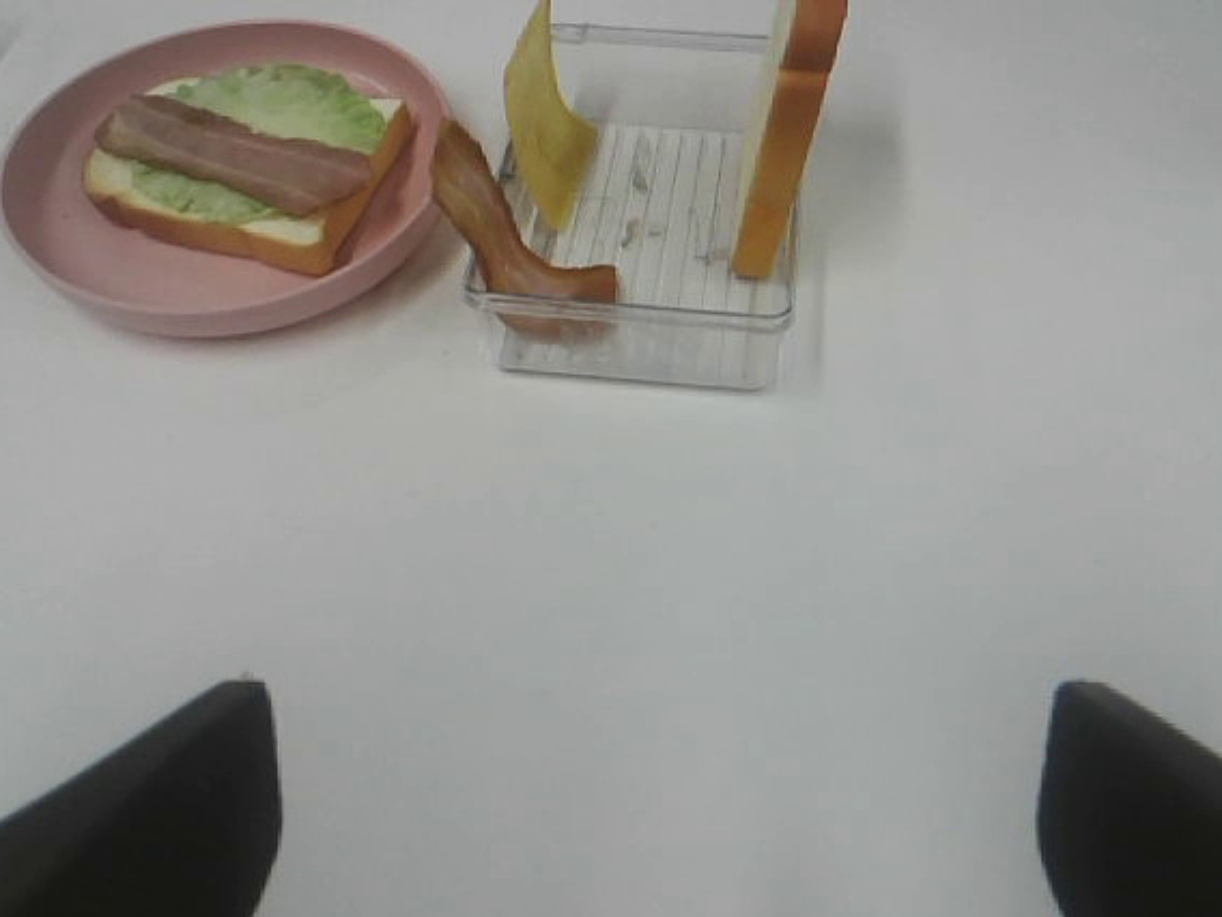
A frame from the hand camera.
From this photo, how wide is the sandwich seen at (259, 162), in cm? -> About 13 centimeters across.
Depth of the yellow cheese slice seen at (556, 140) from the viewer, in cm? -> Looks like 51 centimeters.
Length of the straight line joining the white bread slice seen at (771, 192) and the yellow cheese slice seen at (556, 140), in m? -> approx 0.12 meters
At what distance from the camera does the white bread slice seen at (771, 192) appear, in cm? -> The depth is 45 centimeters.
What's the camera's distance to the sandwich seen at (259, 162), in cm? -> About 48 centimeters from the camera.
